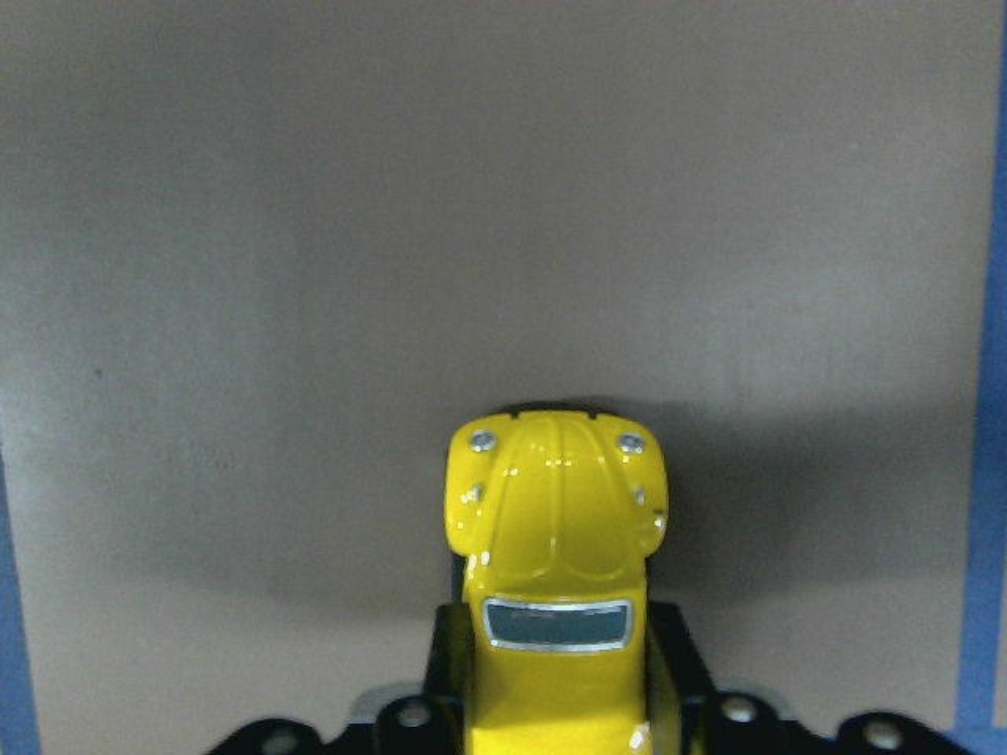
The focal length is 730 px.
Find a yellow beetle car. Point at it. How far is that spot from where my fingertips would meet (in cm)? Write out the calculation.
Where the fingertips would meet: pixel (564, 641), depth ≈ 16.0 cm
Yellow beetle car: pixel (554, 491), depth ≈ 14.8 cm
Forward = object depth − fingertip depth = 14.8 − 16.0 = -1.2 cm
Right of the fingertips ≈ -0.3 cm
Down from the fingertips ≈ -3.5 cm
Total distance = √(forward² + right² + down²) = √((-1.2)² + (-0.3)² + (-3.5)²) = 3.7 cm
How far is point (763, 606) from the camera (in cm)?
18.4
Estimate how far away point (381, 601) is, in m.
0.180
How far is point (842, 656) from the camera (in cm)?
18.7
